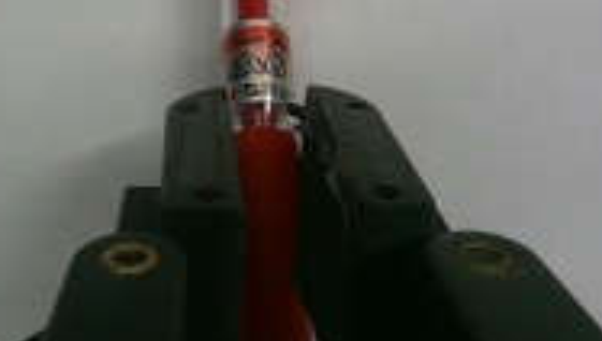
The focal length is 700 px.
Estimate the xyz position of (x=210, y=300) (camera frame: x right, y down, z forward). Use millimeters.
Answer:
(-10, 15, 80)

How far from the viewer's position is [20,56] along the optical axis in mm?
128

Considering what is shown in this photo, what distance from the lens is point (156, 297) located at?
0.067m

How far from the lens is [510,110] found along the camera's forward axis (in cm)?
13.6

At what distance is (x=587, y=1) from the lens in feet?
0.486

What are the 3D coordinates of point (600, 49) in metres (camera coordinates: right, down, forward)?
(0.057, -0.024, 0.144)

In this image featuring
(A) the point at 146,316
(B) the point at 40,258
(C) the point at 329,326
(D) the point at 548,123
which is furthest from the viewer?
(D) the point at 548,123

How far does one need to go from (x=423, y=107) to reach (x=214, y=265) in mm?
68

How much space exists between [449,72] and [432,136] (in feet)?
0.048

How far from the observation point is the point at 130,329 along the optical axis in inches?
2.45

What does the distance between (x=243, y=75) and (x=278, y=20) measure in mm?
13

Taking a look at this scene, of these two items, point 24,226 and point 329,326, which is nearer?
point 329,326

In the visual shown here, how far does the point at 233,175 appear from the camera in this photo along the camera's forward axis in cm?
8.5

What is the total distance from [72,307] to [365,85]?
0.083 metres

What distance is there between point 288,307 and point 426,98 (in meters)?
0.056

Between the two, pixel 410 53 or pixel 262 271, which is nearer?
pixel 262 271

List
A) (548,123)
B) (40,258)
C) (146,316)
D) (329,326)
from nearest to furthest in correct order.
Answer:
(146,316), (329,326), (40,258), (548,123)

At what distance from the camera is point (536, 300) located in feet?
0.234

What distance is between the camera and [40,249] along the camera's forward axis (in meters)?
0.115

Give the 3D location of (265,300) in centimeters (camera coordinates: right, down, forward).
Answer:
(-0.5, 1.8, 9.6)

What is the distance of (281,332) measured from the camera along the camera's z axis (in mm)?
96
